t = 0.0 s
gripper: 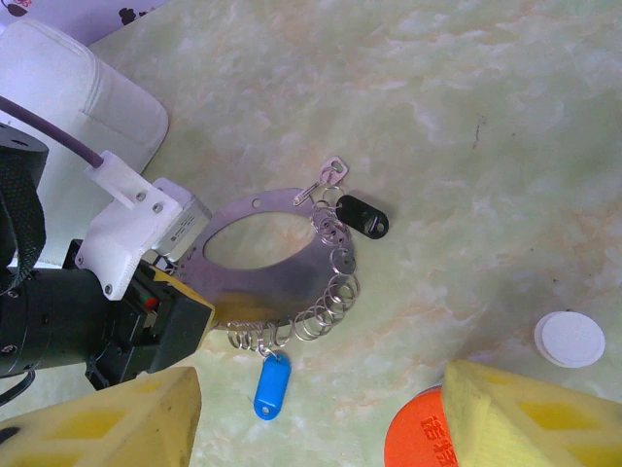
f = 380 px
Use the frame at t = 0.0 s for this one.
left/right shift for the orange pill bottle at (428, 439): right 4 centimeters
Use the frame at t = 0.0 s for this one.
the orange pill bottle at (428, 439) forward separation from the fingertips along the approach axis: 3 centimeters
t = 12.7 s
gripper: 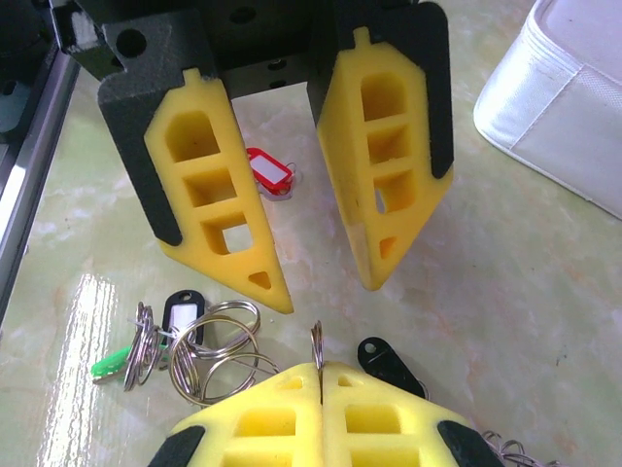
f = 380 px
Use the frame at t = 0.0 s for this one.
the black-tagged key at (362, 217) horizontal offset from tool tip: right 3 centimeters
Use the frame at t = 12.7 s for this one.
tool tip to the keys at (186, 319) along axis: 10 centimeters
